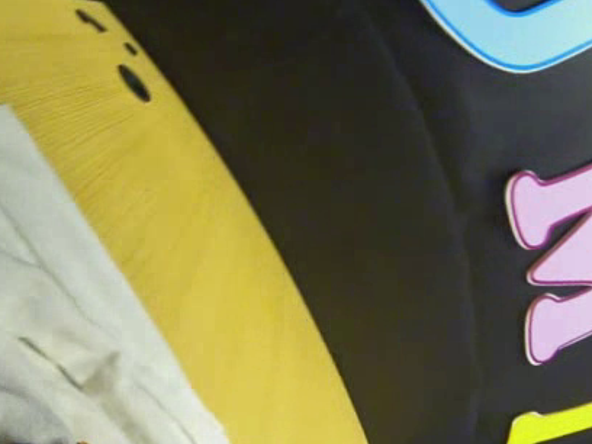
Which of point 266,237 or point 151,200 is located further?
point 266,237

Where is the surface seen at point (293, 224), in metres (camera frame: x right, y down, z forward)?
(-0.003, 0.003, 0.667)

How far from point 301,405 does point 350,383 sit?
0.292m

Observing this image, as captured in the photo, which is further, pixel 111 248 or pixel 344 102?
pixel 344 102

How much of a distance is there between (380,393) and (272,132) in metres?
0.529

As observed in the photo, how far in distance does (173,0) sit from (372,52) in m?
0.254

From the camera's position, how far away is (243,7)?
20.31 inches

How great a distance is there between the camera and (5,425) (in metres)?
0.099

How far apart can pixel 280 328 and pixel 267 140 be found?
0.880ft

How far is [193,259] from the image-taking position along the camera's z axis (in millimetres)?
388

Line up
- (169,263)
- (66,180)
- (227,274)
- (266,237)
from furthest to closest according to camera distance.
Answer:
(266,237)
(227,274)
(169,263)
(66,180)

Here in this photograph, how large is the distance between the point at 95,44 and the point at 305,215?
14.63 inches

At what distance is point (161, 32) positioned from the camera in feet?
1.799

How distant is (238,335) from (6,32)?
0.352 meters

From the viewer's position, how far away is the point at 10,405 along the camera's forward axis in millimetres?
106

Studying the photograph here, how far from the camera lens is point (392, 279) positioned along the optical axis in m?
0.679

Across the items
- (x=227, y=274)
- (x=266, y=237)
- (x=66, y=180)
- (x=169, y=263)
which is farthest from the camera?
(x=266, y=237)

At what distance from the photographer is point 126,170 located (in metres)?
0.341

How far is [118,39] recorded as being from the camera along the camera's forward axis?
19.78 inches

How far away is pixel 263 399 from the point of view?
417 mm

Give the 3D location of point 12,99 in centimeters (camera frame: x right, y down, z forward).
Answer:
(-16.7, -9.1, 23.9)

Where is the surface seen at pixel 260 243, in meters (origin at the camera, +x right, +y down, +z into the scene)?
(-0.048, 0.032, 0.628)

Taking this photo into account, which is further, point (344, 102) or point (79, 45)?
point (344, 102)
